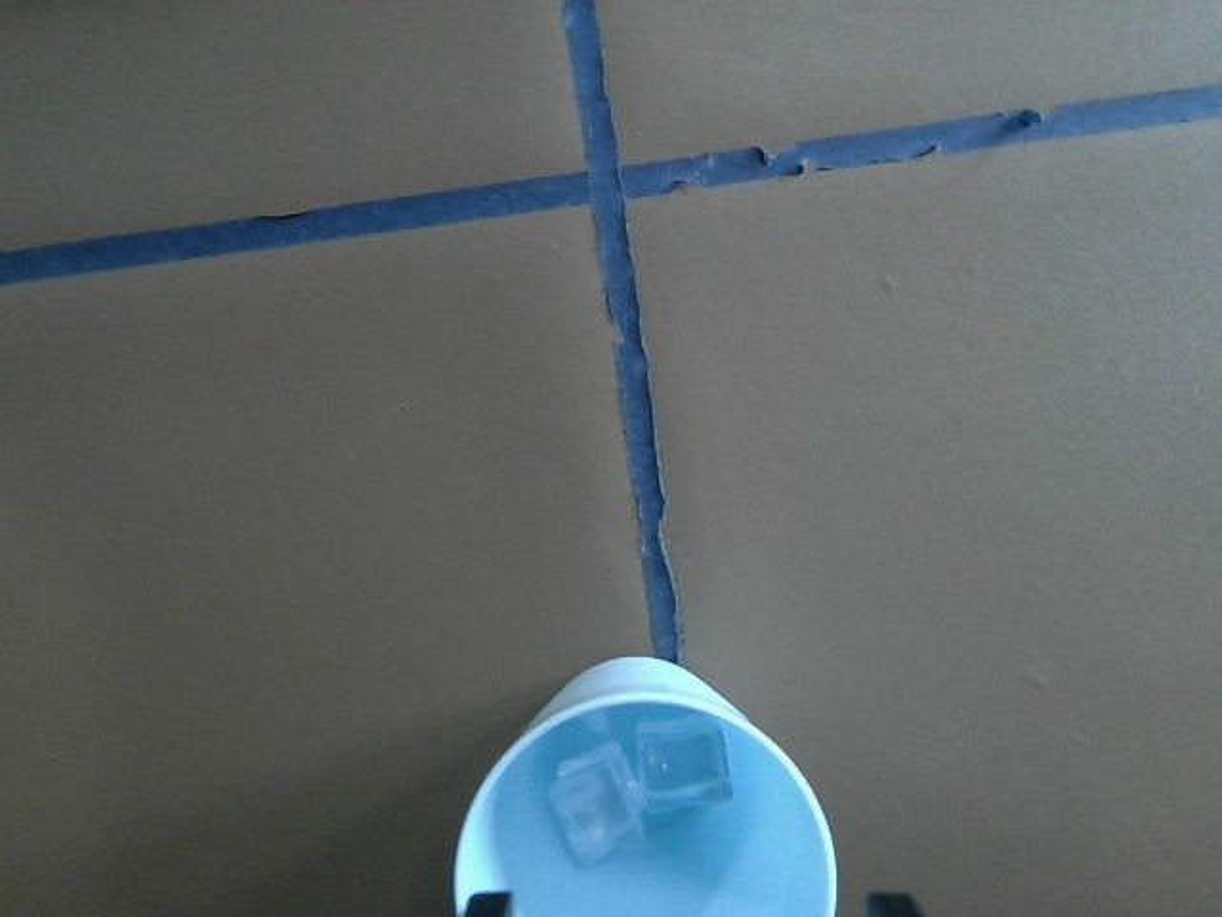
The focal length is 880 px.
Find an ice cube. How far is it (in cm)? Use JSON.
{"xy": [596, 791], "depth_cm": 25.5}
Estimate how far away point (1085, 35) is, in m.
0.264
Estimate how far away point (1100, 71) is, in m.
0.264
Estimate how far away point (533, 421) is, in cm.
26.2
